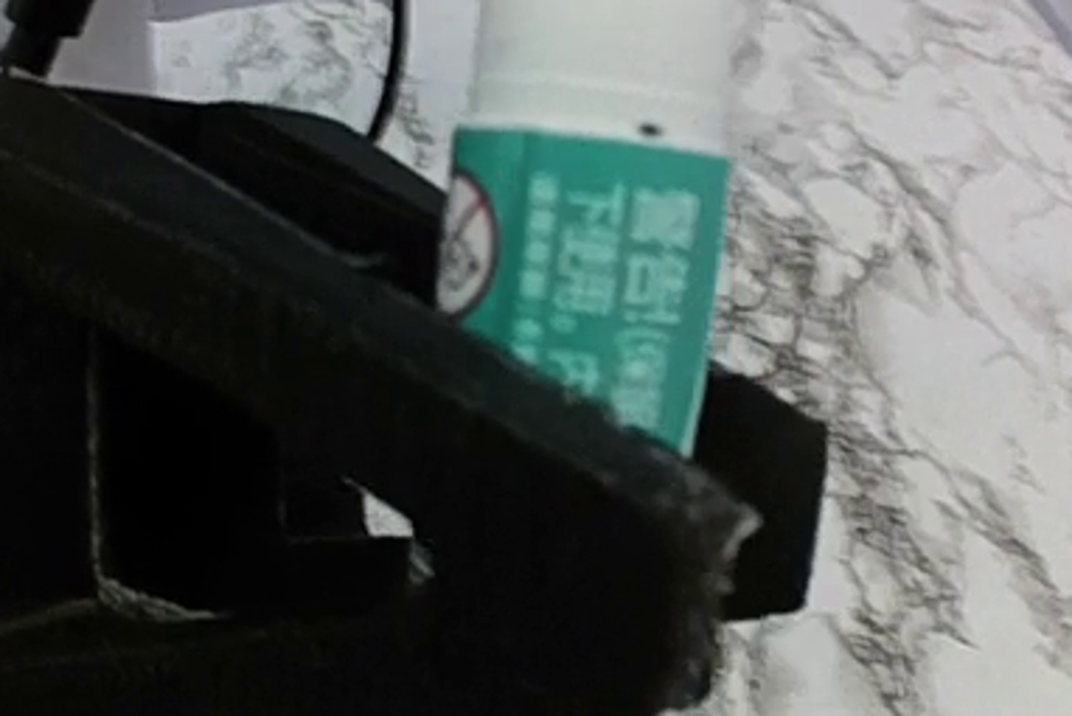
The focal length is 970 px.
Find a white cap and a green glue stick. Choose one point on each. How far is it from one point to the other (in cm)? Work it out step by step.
White cap: pixel (607, 12), depth ≈ 5.7 cm
Green glue stick: pixel (587, 192), depth ≈ 5.7 cm
Difference in the image plane ≈ 1.1 cm
Depth difference = 5.7 - 5.7 = 0.0 cm
Distance = √(difference in the image plane² + depth difference²) = √(1.1² + 0.0²) = 1.1 cm
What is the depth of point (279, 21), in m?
0.64
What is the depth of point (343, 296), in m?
0.06
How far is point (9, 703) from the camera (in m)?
0.07
